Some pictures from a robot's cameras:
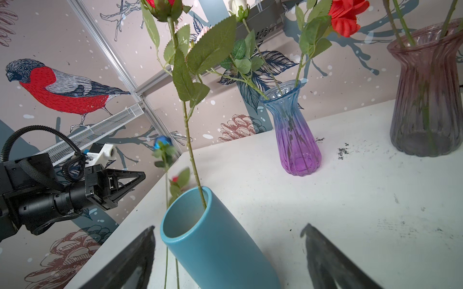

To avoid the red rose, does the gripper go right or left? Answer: left
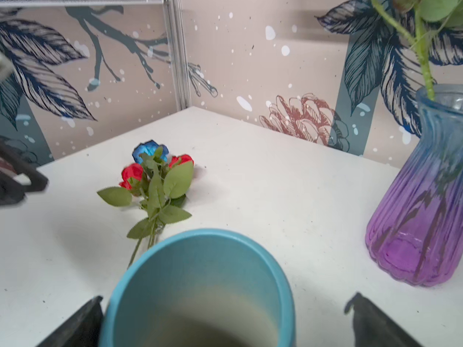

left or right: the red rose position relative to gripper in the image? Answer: left
